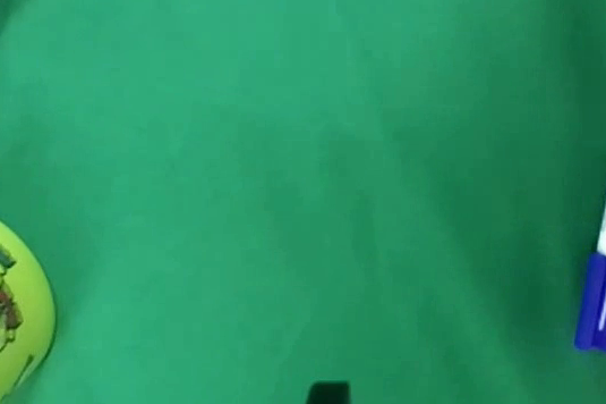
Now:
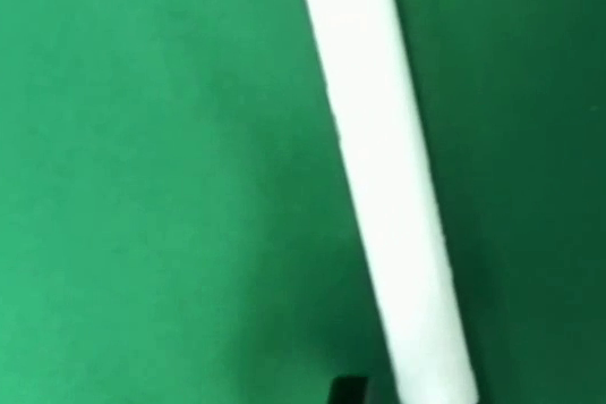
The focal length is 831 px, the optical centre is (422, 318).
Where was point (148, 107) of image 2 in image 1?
[538, 39]
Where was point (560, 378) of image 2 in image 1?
out of view
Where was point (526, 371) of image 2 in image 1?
out of view
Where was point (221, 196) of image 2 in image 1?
[553, 99]
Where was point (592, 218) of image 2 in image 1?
out of view
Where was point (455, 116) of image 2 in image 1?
out of view
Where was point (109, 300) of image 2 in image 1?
[470, 134]
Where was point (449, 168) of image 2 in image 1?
out of view
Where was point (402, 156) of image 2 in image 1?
out of view
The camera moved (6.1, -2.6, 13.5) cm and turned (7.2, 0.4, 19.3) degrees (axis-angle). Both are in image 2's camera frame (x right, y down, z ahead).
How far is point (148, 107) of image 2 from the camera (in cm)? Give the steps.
In image 1: (538, 39)
Lens distortion: small
Corrected for the turn = (538, 39) rotated by (-7.2, -0.4, -19.3) degrees = (450, 129)
Disparity in x = 450 - 148 = 302 px
Pixels from centre = 450 - 422 = 28 px
Depth = (focal length * move right - pixels from centre * move ahead) / disparity = (831 * 6.1 - 28 * 13.5) / 302 = (5069.1 - 378) / 302 = 4691.1 / 302 = 15.5 cm
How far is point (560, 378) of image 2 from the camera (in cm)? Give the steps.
In image 1: out of view, so can't triangulate
Estimated depth ~ 17.7 cm
